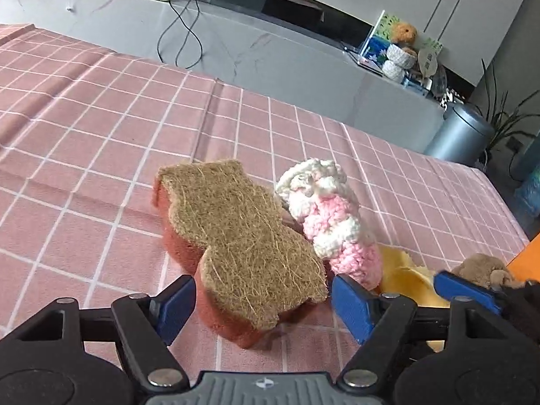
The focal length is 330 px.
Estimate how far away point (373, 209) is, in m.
0.33
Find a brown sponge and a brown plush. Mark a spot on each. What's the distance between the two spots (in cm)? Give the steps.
Brown sponge: at (253, 267), depth ≈ 17.9 cm
Brown plush: at (485, 271), depth ≈ 23.5 cm
Difference in the image plane ≈ 19.7 cm
Depth difference = 23.5 − 17.9 = 5.6 cm
Straight-line distance = √(difference in the image plane² + depth difference²) = √(19.7² + 5.6²) = 20.5 cm
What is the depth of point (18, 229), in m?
0.17
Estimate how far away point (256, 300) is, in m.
0.17
